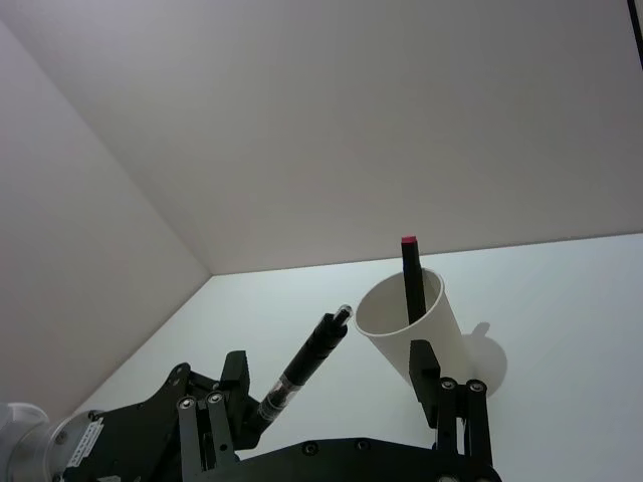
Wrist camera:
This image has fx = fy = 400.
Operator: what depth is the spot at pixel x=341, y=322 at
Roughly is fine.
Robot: 156 mm
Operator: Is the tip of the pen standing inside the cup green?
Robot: No, the tip of the pen in the cup is red.
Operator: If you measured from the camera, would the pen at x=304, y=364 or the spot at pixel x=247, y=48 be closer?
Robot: The pen at x=304, y=364
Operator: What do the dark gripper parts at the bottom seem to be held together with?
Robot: They seem to be held together with metal screws.
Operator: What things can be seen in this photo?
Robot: There is a white cup with a black red-tipped pen in it, another dark pen with clear parts, and black gripper parts on a white surface.
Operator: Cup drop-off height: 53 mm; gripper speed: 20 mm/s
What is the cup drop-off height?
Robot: The cup drop-off height is 53 mm.
